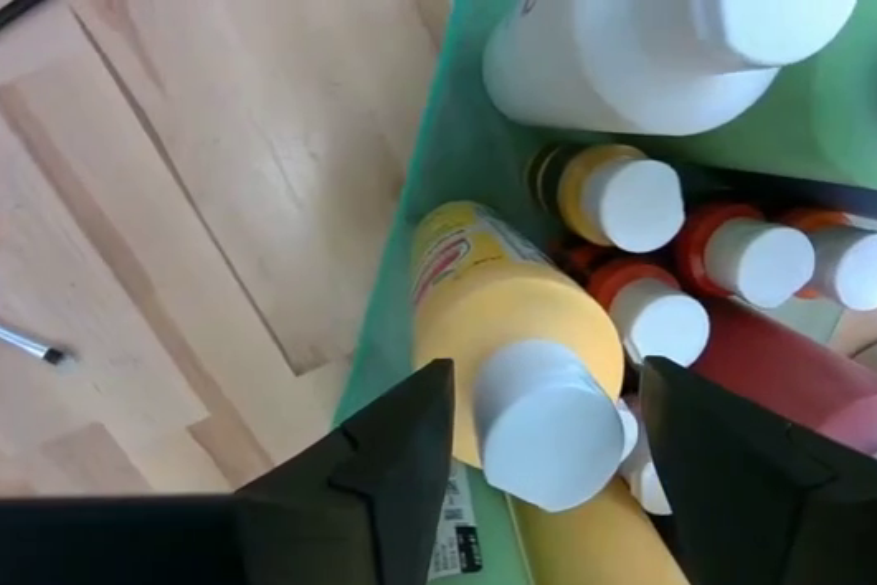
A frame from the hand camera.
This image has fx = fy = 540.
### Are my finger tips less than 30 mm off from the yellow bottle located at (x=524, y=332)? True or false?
True.

